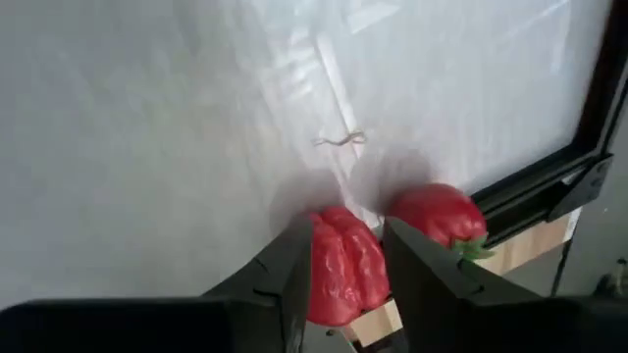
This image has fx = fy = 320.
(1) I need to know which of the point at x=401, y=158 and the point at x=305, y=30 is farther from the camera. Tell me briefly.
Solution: The point at x=401, y=158 is the farther one.
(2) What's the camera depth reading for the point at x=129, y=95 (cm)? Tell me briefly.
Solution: The depth is 16 centimetres.
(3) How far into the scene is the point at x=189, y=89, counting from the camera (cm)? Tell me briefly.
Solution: Depth: 17 centimetres.
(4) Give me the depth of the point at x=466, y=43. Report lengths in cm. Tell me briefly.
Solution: Depth: 21 centimetres.
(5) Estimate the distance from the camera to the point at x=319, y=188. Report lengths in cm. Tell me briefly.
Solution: The point at x=319, y=188 sits about 23 centimetres away.
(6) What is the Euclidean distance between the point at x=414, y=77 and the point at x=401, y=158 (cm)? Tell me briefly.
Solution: Looks like 6 centimetres.
